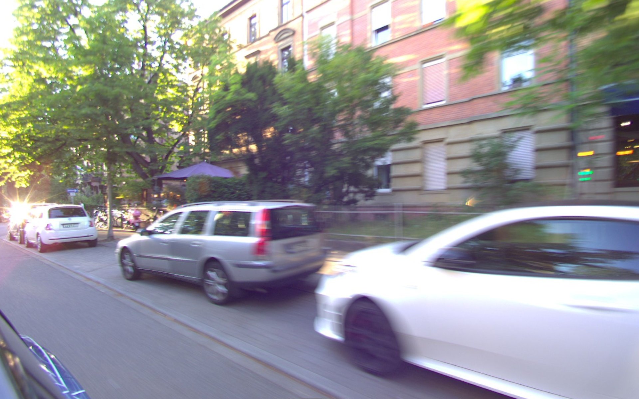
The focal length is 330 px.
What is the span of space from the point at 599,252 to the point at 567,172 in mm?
11671

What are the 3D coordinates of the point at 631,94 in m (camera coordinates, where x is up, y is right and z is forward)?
(2.72, 8.57, 8.98)

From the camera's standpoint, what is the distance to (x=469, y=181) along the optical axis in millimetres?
12425

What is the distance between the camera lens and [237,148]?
11.3 m

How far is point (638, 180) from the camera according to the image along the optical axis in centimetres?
1049

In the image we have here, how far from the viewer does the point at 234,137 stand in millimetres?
10393

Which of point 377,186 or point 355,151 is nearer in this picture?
point 355,151

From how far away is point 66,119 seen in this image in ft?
50.0

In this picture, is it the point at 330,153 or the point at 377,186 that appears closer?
the point at 330,153

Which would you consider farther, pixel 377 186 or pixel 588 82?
pixel 377 186

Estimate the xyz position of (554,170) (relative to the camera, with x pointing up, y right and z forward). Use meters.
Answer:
(0.94, 8.38, 11.61)

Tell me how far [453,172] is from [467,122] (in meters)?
2.06

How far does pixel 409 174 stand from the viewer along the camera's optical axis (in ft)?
50.0

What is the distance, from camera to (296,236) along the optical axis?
480 centimetres

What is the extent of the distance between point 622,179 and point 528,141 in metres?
2.96

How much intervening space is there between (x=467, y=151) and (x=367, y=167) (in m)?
4.36

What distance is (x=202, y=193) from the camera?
14377 mm

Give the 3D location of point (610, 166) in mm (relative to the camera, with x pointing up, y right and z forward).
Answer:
(998, 9546, 10724)

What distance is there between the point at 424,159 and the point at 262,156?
765 cm

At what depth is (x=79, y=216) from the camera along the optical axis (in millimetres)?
11518

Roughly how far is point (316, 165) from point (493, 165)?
20.6 ft

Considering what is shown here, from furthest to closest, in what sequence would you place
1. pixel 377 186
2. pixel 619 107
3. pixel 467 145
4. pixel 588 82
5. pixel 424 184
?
pixel 424 184
pixel 467 145
pixel 377 186
pixel 619 107
pixel 588 82

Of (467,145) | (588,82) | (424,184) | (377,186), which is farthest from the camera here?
(424,184)
